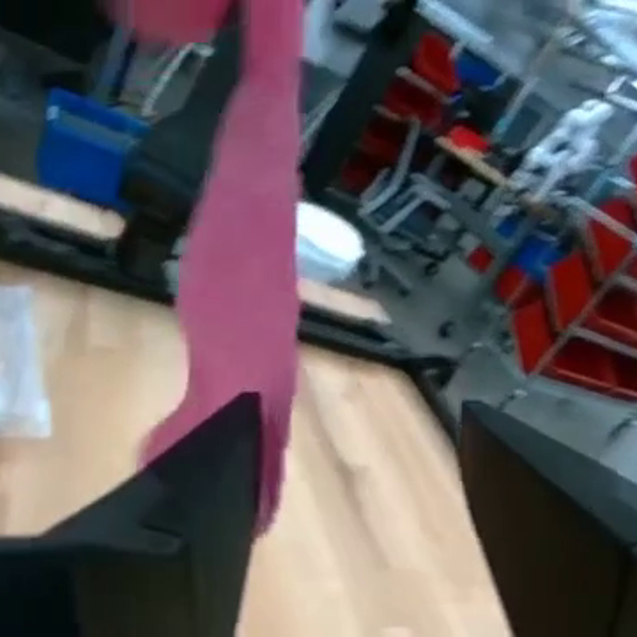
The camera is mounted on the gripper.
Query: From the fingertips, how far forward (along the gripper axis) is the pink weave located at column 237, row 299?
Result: Roughly 20 mm ahead of the tips.
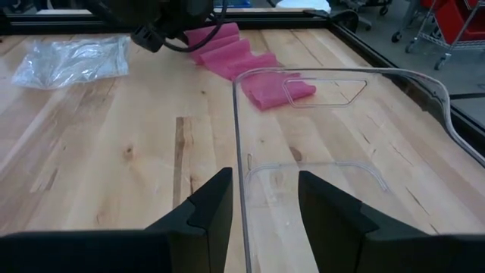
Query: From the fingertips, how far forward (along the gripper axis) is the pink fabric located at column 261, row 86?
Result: Roughly 290 mm ahead of the tips.
